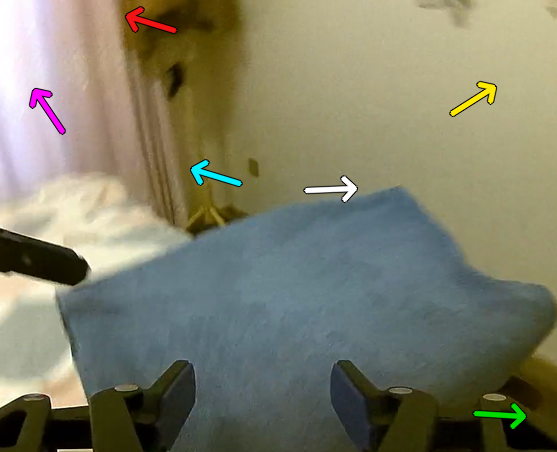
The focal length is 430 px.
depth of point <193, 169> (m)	2.1
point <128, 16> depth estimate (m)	1.6
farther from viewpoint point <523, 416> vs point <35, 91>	point <35, 91>
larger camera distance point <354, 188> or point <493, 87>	point <354, 188>
